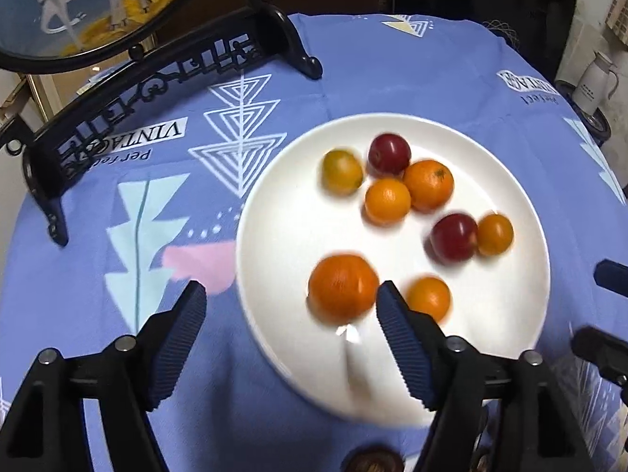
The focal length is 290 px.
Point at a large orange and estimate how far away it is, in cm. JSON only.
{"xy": [343, 288], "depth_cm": 16.5}
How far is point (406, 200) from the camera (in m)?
0.21
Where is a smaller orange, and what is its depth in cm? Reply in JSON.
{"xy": [428, 298], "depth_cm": 16.1}
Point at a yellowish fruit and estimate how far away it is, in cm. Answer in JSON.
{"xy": [341, 171], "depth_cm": 22.2}
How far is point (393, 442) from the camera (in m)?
0.15
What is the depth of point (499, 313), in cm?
17.6
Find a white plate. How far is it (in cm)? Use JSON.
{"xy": [506, 327], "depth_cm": 16.6}
